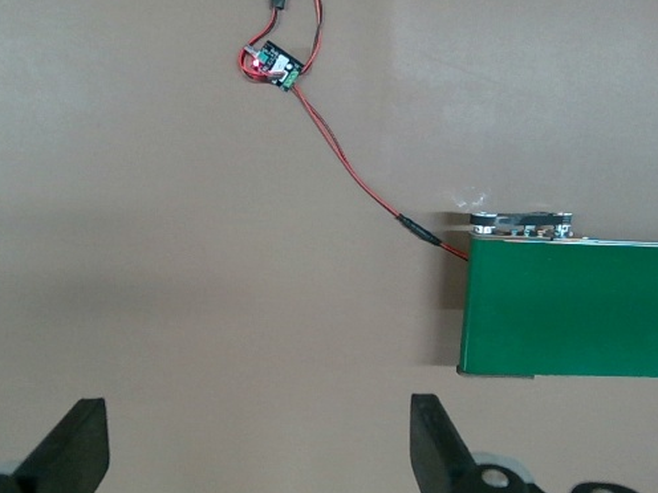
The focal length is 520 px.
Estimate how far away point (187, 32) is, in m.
0.56
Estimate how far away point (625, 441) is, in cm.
64.9
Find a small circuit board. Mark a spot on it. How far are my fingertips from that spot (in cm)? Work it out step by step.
Where the fingertips would meet: at (262, 408), depth ~ 16.4 cm
Small circuit board: at (277, 62), depth ~ 55.6 cm
Forward = object depth - fingertip depth = 55.6 - 16.4 = 39.2 cm
Right of the fingertips ~ -0.8 cm
Down from the fingertips ~ -22.6 cm
Distance = sqrt(forward**2 + right**2 + down**2) = sqrt(39.2**2 + (-0.8)**2 + (-22.6)**2) = 45.3 cm
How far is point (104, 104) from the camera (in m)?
0.57
